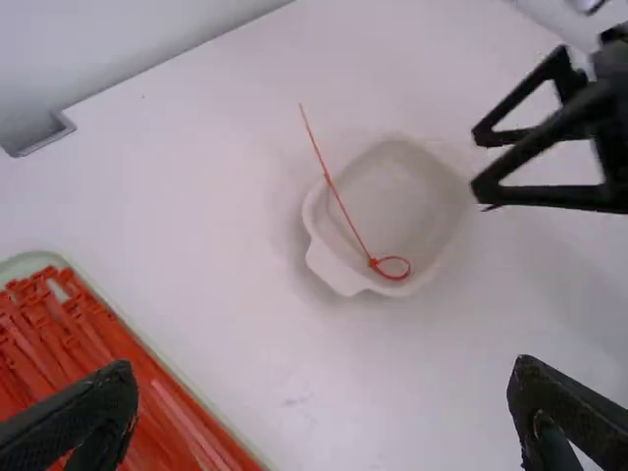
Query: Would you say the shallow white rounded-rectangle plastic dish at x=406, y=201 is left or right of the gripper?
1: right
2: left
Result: 1
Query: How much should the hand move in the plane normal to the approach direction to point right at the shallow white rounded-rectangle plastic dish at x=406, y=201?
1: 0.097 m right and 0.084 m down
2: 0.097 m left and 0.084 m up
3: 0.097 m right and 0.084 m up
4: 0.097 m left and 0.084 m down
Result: 1
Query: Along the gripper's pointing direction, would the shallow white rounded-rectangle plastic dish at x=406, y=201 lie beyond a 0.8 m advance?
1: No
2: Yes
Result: 1
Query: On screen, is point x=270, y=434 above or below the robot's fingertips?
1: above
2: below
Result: 2
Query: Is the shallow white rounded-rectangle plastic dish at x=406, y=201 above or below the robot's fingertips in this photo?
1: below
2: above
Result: 2
